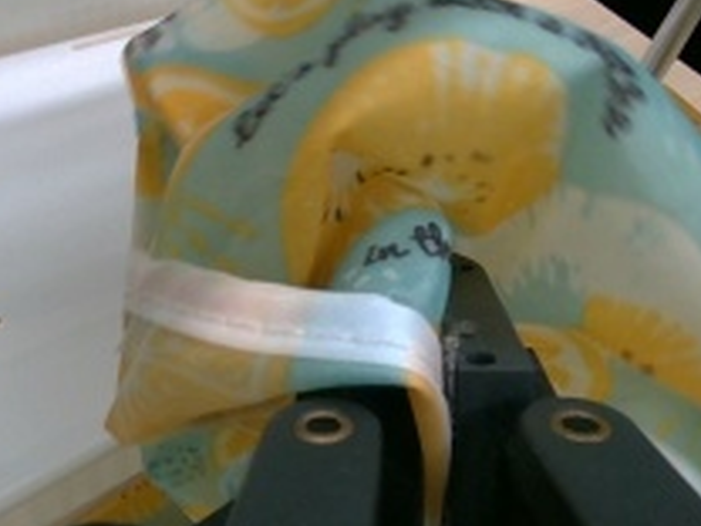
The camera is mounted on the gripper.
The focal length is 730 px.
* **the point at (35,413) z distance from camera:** 21.7 cm
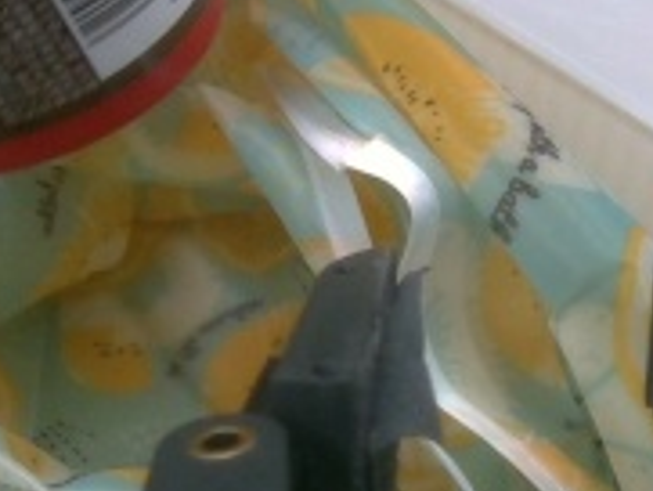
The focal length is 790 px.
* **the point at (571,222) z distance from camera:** 12.6 cm
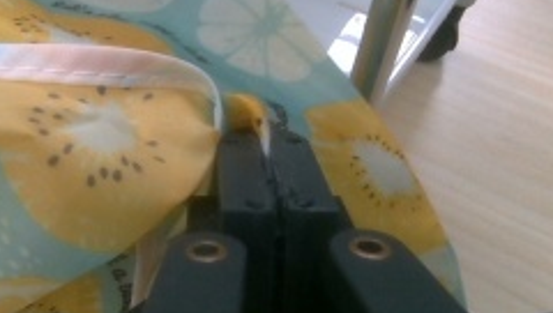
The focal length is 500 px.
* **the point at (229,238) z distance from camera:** 7.2 cm
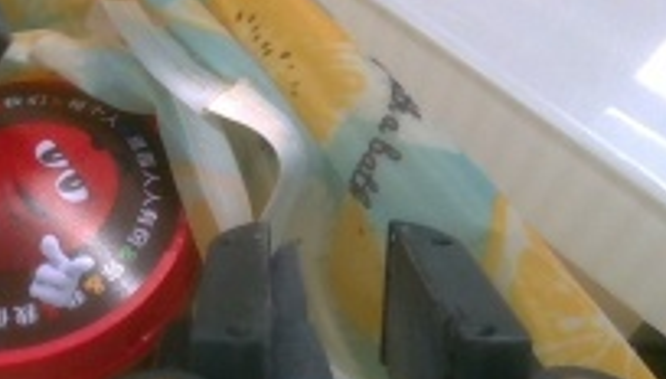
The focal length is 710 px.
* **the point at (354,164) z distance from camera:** 11.5 cm
